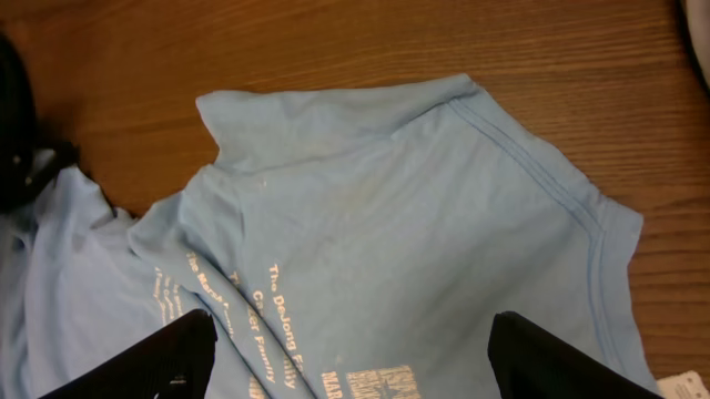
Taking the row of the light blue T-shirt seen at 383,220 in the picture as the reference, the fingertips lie below it.
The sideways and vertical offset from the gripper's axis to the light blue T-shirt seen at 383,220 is 0.023m to the right and 0.060m down.
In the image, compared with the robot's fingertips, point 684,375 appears lower.
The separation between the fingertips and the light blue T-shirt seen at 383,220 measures 0.186m.
